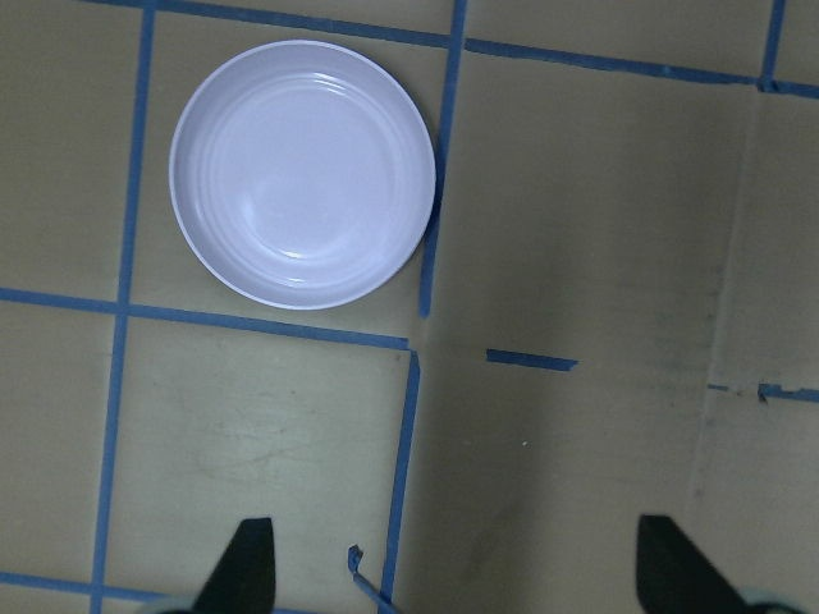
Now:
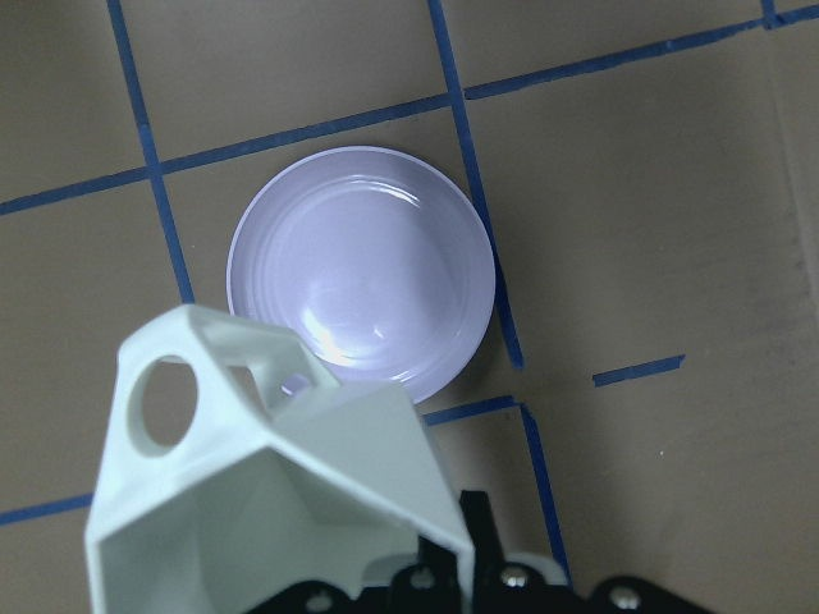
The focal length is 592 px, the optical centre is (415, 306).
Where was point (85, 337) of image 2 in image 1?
[25, 136]
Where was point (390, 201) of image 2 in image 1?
[360, 115]
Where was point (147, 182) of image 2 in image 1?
[139, 11]
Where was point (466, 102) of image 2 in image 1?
[463, 51]
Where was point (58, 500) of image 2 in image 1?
out of view
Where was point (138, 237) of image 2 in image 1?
[111, 60]
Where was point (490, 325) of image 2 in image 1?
[409, 264]
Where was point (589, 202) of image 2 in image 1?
[542, 187]
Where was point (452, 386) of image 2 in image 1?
[354, 309]
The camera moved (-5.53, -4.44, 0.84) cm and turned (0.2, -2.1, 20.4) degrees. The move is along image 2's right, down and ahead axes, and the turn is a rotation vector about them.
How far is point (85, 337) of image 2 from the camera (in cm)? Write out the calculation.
Match in image 1: (25, 136)
Lens distortion: small
Without the rotation = (25, 136) rotated by (-0.2, 2.1, -20.4) degrees = (22, 281)
Shift in x = 22 - 85 = -63 px
Pixels from centre = 22 - 415 = -393 px
Depth = (focal length * move right - pixels from centre * move ahead) / shift = (592 * (-5.53) - (-393) * 0.84) / (-63) = (-3273.76 - (-330.12)) / (-63) = -2943.64 / (-63) = 46.7 cm
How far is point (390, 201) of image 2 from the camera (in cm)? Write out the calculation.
Match in image 1: (360, 115)
Lens distortion: small
Without the rotation = (360, 115) rotated by (-0.2, 2.1, -20.4) degrees = (319, 145)
Shift in x = 319 - 390 = -71 px
Pixels from centre = 319 - 415 = -96 px
Depth = (focal length * move right - pixels from centre * move ahead) / shift = (592 * (-5.53) - (-96) * 0.84) / (-71) = (-3273.76 - (-80.64)) / (-71) = -3193.12 / (-71) = 45.0 cm
